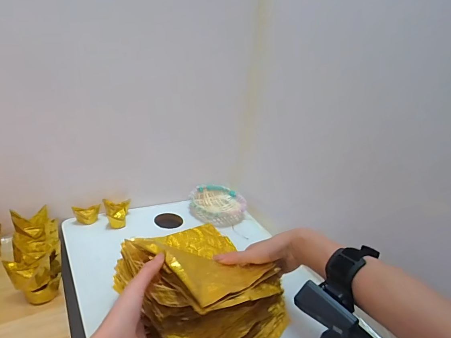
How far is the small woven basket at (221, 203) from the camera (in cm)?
71.4
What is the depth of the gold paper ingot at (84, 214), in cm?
62.8
